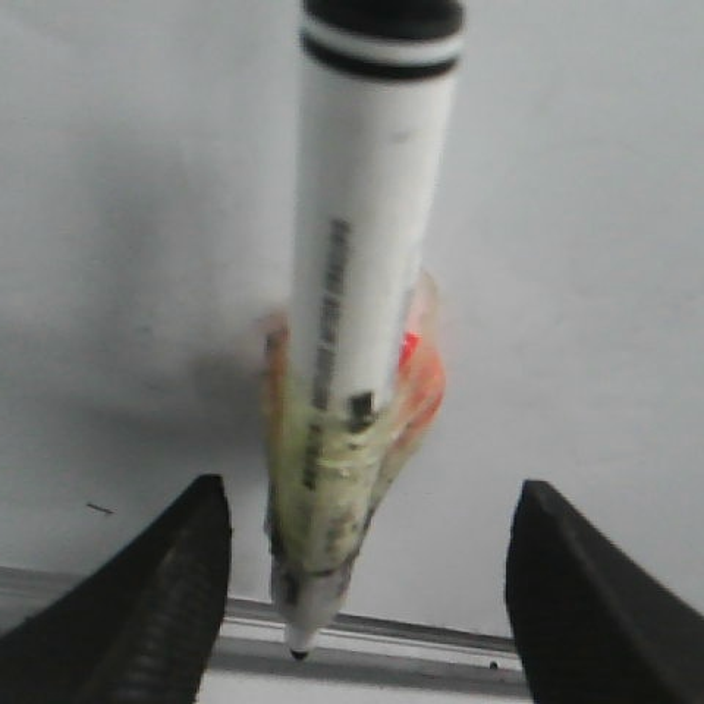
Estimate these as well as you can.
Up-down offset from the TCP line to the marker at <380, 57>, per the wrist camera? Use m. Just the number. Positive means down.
-0.071
